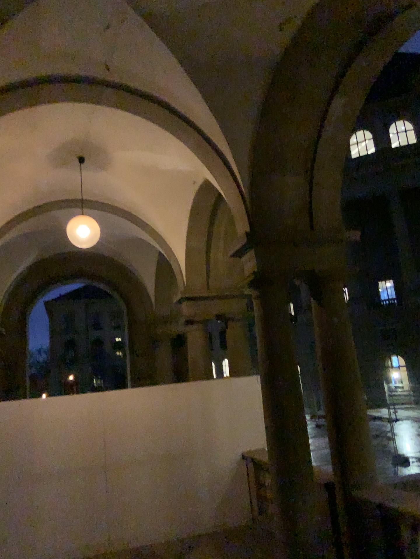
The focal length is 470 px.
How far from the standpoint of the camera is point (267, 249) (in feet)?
15.3

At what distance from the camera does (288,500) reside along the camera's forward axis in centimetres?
423

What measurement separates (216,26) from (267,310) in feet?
8.37

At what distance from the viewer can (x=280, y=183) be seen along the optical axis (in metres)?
4.84

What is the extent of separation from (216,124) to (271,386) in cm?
260

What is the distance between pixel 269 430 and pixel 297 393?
1.54 ft

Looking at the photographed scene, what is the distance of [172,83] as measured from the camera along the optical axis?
4.38 metres

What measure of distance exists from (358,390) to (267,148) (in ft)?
8.49

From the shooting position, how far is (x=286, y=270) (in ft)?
15.5

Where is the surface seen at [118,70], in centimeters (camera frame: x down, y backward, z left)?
(-194, -443, 86)

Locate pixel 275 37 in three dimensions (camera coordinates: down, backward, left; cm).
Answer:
(-195, -384, -55)

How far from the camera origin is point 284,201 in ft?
15.9

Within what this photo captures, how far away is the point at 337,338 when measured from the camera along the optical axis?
15.5 feet

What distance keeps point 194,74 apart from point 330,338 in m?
2.89

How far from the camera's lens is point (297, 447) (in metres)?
4.33

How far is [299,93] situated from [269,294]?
193cm

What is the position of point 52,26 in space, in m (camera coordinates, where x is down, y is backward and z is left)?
(-2.02, -3.80, 1.28)

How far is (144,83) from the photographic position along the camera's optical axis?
179 inches
